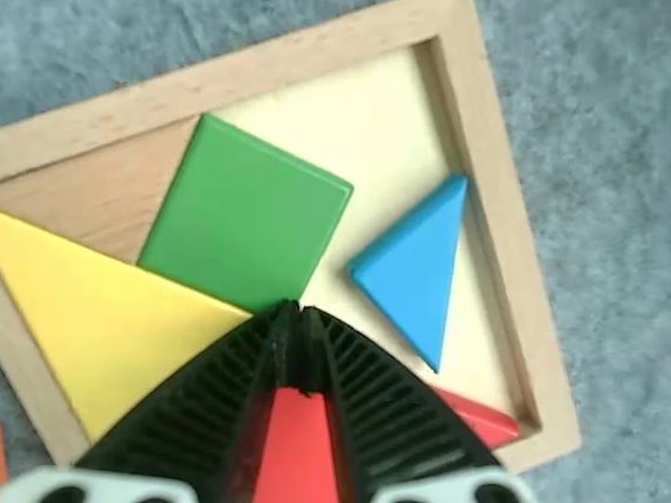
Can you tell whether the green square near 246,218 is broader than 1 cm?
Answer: yes
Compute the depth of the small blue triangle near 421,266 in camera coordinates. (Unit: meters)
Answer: Estimated at 0.121 m.
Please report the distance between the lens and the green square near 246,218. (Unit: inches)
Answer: That's 4.4 in.
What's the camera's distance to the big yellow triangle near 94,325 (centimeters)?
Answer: Estimated at 11.3 cm.
